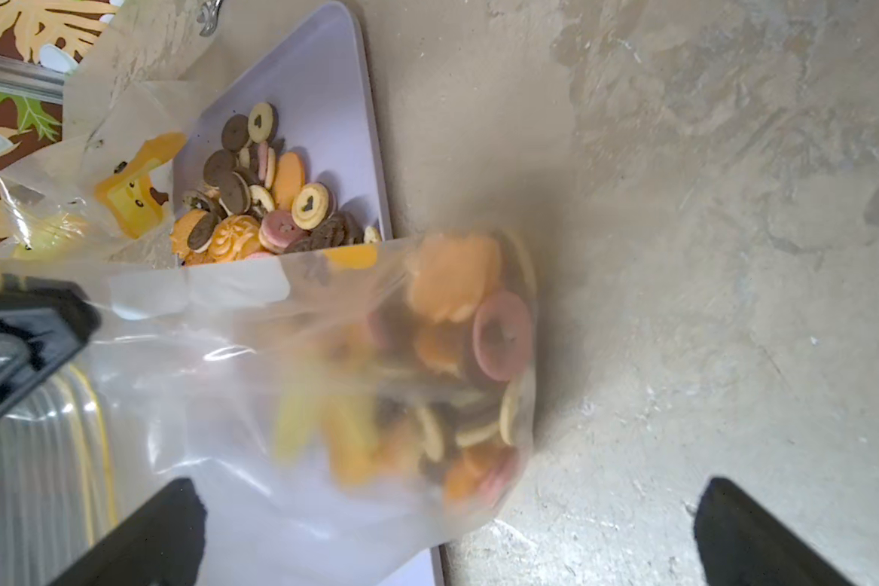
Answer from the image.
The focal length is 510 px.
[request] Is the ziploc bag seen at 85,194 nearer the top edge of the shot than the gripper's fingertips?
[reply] yes
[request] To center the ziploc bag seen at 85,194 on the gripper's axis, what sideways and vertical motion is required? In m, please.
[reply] 0.26 m left, 0.06 m down
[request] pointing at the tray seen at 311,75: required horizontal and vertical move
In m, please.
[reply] 0.10 m left, 0.01 m up
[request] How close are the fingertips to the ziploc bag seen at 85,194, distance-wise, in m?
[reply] 0.38 m
